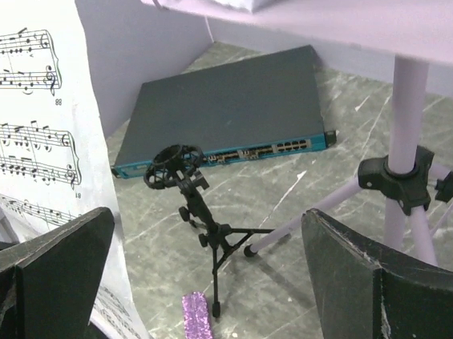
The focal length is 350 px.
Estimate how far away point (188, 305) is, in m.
0.519
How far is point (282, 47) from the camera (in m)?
0.872
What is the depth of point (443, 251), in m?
0.485
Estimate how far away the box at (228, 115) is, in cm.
77.2
